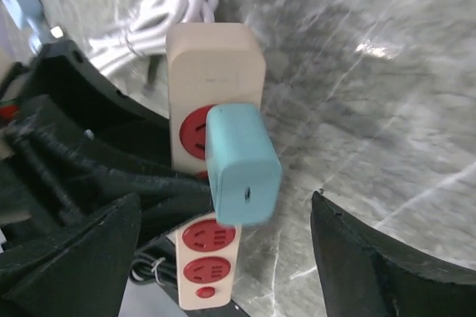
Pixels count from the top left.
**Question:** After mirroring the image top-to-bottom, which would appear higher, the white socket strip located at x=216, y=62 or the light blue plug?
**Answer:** The light blue plug

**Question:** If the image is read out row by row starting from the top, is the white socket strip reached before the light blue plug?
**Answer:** Yes

